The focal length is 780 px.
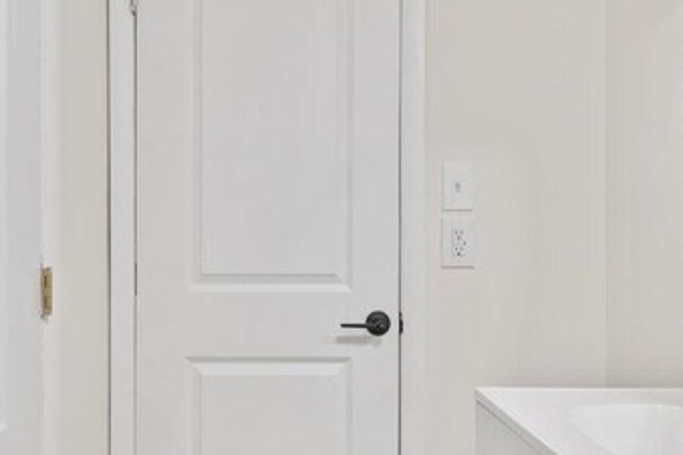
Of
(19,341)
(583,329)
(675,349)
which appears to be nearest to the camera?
(19,341)

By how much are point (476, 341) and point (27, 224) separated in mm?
1283

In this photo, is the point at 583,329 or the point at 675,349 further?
the point at 583,329

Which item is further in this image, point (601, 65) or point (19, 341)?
point (601, 65)

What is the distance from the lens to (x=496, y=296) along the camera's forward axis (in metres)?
2.14

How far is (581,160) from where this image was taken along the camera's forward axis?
7.09 ft

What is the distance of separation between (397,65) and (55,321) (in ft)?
3.70

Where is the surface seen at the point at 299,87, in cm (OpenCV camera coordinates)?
(-12, -37, 208)

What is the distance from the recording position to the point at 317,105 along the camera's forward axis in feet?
6.85

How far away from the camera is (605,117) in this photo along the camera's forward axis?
7.11 feet

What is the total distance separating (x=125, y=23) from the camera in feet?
6.64

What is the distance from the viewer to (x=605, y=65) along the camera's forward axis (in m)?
2.17

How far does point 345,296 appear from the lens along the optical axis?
2097 mm

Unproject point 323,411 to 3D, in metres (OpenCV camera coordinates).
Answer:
(-0.05, 0.50, 2.09)

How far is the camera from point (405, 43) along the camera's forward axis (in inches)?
82.9

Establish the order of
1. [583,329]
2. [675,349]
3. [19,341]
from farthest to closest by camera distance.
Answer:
1. [583,329]
2. [675,349]
3. [19,341]

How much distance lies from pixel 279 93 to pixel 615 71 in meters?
0.88

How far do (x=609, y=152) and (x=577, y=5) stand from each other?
0.41 metres

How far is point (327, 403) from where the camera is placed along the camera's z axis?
82.4 inches

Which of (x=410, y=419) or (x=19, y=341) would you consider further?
(x=410, y=419)

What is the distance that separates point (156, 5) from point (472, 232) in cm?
104

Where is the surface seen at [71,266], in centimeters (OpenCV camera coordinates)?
(-58, 8, 162)

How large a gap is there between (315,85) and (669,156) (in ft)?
2.88
